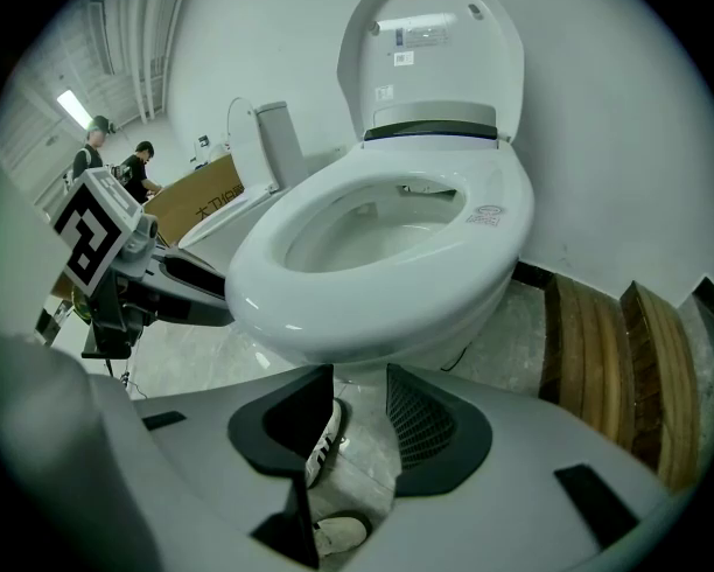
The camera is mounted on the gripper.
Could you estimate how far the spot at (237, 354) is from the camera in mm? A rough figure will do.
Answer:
586
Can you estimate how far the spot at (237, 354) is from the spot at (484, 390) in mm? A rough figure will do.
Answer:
769
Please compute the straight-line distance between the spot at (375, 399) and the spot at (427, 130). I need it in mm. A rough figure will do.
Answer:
654
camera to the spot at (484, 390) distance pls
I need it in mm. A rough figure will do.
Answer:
64
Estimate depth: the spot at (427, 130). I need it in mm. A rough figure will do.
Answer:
267
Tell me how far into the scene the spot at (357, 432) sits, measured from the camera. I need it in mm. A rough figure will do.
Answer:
382
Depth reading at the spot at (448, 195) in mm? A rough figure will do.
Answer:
322
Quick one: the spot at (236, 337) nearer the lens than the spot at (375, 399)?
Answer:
No
